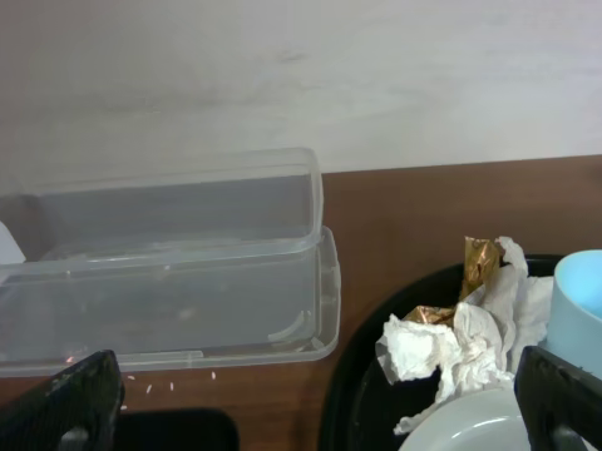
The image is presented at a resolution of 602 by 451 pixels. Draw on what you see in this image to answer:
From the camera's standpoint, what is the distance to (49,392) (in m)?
0.07

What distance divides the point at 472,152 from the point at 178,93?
0.42 metres

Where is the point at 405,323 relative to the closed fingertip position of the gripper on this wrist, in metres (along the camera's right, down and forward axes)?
(0.064, 0.030, 0.166)

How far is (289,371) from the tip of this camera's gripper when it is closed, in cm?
22.2

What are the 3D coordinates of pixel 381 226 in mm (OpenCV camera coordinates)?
(94, 1, 466)

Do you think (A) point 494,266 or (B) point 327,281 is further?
(B) point 327,281

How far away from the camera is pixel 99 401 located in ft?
0.29

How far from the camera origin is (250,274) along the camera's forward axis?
28.5 cm

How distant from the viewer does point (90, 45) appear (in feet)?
1.67

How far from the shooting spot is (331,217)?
0.49 metres

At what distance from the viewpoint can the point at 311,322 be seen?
12.58 inches

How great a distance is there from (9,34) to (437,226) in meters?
0.55

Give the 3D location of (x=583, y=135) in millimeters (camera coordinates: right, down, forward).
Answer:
(411, -131, 567)

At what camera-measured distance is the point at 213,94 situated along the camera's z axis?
53.8 centimetres

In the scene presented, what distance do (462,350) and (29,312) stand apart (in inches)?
12.40

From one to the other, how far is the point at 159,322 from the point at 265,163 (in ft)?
1.04

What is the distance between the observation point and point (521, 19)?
491 millimetres

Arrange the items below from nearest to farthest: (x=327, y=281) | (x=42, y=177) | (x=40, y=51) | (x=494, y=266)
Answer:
(x=494, y=266) < (x=327, y=281) < (x=40, y=51) < (x=42, y=177)

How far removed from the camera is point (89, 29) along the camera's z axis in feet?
1.63

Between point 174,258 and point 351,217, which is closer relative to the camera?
point 174,258

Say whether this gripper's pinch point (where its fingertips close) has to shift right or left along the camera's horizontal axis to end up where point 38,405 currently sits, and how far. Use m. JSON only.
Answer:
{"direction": "left", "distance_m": 0.049}

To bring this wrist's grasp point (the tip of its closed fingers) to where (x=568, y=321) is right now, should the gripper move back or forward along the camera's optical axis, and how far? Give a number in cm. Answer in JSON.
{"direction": "forward", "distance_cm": 12.4}

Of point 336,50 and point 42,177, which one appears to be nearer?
point 336,50

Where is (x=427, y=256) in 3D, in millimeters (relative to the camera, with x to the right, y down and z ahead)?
(128, 31, 407)

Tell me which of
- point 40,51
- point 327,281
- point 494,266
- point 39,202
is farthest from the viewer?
point 40,51

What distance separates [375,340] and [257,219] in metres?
0.22

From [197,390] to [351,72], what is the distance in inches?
16.38
